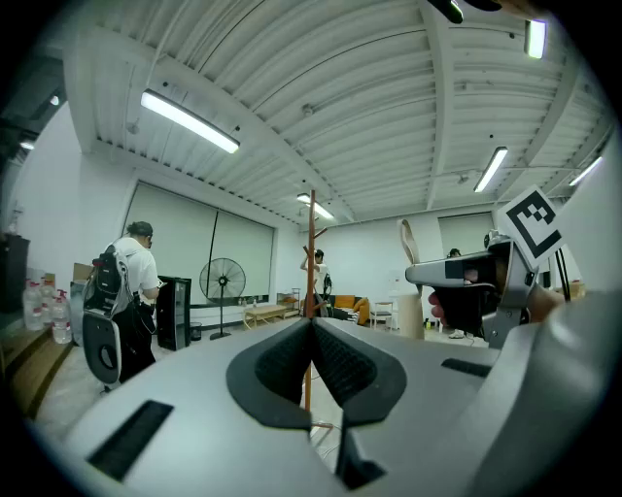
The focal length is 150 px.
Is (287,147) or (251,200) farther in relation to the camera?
(251,200)

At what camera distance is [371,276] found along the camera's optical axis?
4109mm

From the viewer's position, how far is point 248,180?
116.52 inches

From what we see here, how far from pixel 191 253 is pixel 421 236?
6.054 m

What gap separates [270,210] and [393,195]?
365.2cm

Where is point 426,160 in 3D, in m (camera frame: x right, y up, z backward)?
(2.160, 1.651, -2.107)

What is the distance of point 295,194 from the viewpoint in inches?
143.41

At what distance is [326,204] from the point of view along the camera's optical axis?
160.18 inches

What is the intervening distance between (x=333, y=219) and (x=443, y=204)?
11.215 feet

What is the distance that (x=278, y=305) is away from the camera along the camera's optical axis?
4496 mm

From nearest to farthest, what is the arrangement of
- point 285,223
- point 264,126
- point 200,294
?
point 264,126 → point 200,294 → point 285,223

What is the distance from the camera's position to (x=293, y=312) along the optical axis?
4940mm

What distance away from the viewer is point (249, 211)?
4.009 m

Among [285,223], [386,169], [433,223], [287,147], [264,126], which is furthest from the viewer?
[285,223]

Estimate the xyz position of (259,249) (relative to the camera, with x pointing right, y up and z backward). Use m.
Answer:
(-1.671, -0.068, -4.605)

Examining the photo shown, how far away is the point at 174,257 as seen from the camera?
259.8cm

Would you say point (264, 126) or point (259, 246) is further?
point (259, 246)

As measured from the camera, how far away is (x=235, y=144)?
61.84 inches

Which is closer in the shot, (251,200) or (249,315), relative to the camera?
(249,315)

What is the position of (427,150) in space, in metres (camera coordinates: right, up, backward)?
(2.016, 1.698, -1.886)

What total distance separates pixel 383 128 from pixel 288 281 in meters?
5.036

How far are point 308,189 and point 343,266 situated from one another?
2.600m

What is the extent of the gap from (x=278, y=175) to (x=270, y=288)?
366.4 centimetres
